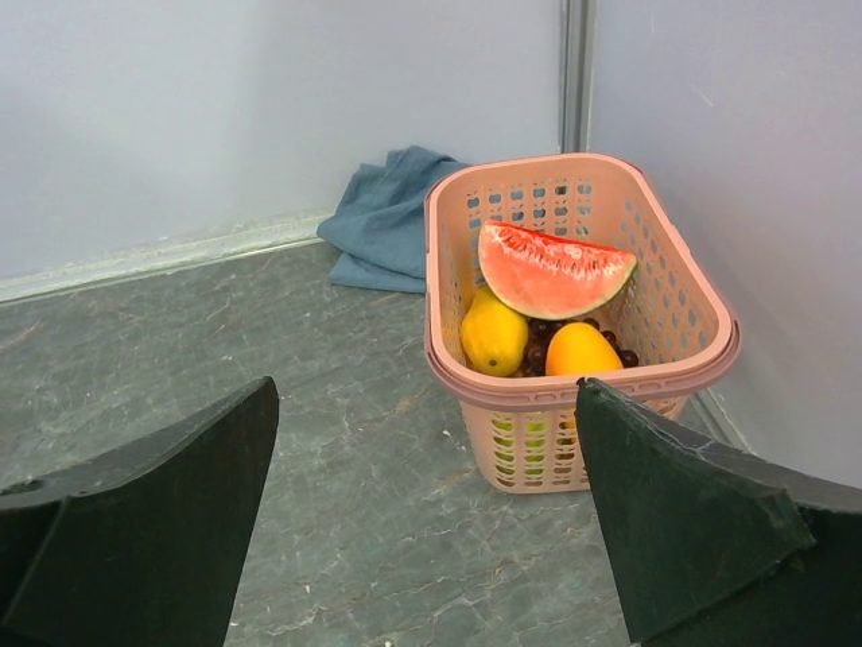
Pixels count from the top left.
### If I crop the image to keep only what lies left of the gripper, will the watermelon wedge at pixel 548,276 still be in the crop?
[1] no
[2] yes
1

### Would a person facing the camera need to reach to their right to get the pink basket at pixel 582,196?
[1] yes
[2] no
2

